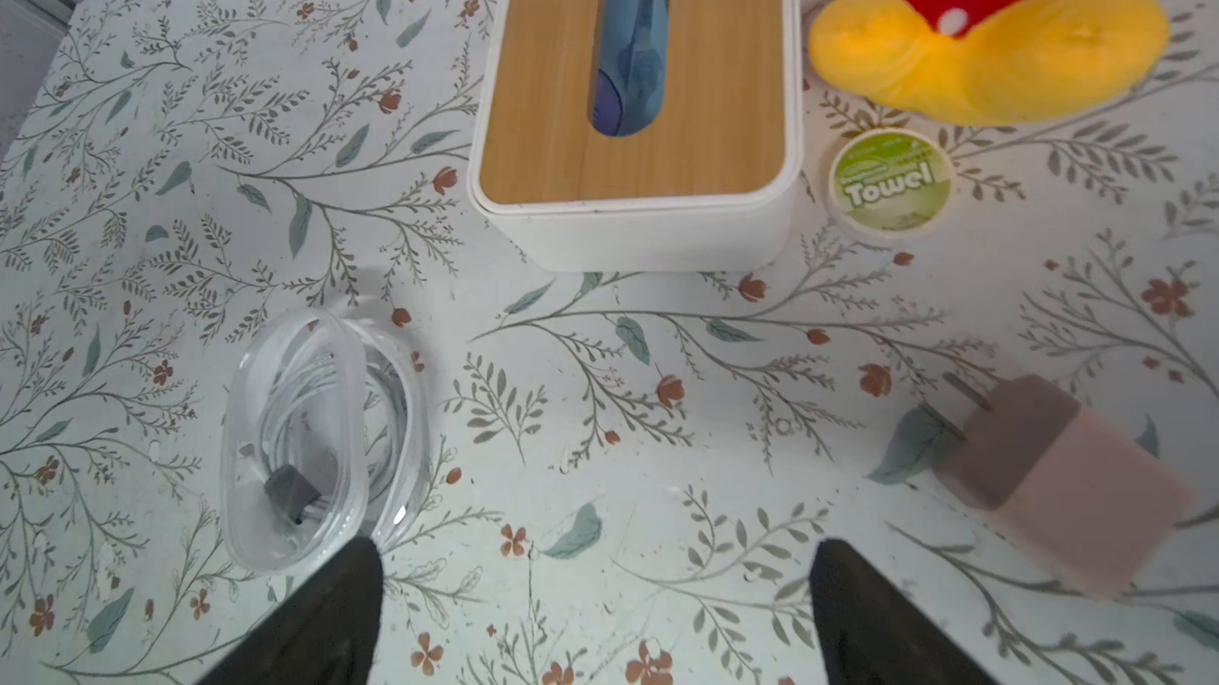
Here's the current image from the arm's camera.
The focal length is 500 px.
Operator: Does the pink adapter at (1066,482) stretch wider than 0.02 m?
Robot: Yes
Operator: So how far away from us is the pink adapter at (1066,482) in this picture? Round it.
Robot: It's roughly 0.15 m from the lens.
